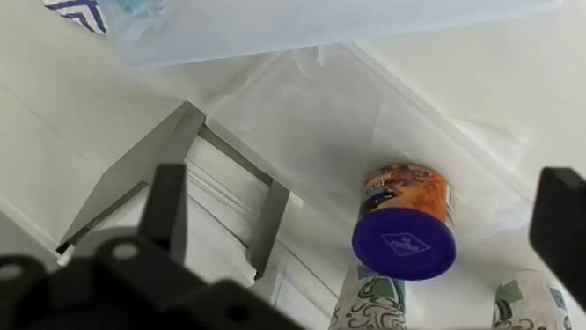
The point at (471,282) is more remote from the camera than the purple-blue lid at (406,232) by 4.7 in.
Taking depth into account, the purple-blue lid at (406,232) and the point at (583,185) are 16.3 in apart.
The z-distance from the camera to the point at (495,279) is 26.3 in.
